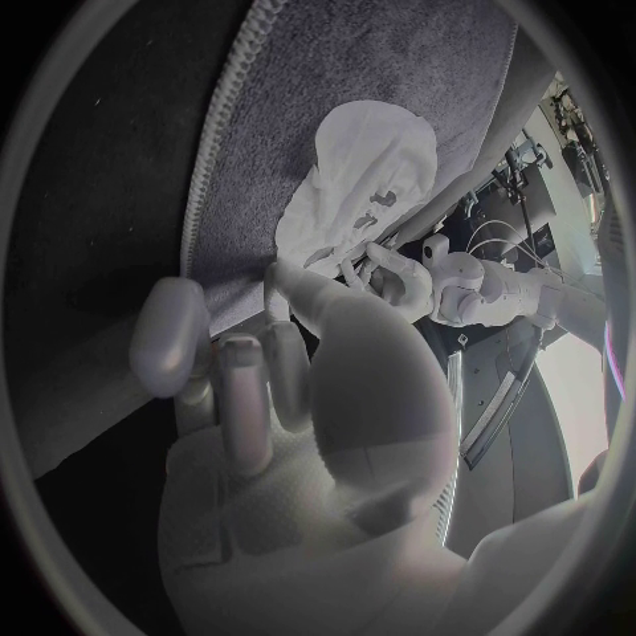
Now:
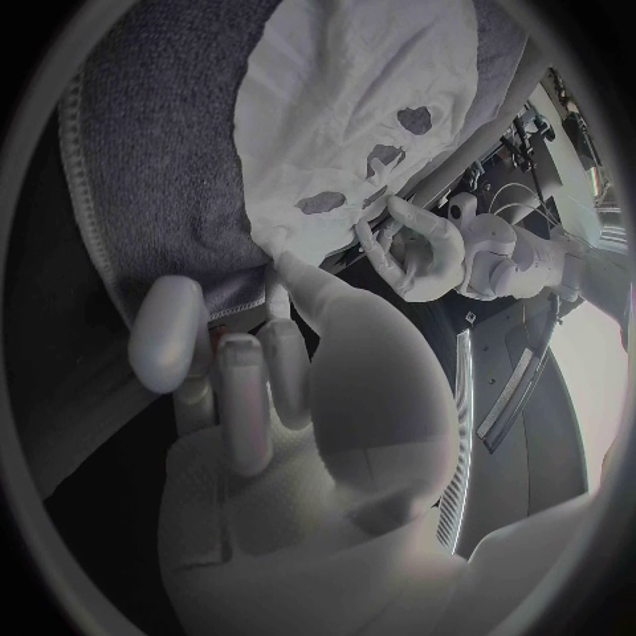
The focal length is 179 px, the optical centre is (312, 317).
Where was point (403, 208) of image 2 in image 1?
[378, 253]
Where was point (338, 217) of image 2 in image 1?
[325, 263]
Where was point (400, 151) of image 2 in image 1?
[371, 219]
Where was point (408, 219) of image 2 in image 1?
[382, 261]
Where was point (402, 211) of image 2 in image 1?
[377, 255]
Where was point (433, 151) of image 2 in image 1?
[406, 208]
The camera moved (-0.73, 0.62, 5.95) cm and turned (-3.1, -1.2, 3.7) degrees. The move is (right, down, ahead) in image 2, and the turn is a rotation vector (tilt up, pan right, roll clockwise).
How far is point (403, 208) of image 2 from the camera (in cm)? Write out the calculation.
In image 1: (378, 253)
Lens distortion: too large to triangulate
Depth ≈ 16.9 cm
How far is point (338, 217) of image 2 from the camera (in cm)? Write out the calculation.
In image 1: (325, 263)
Lens distortion: too large to triangulate
Depth ≈ 14.7 cm
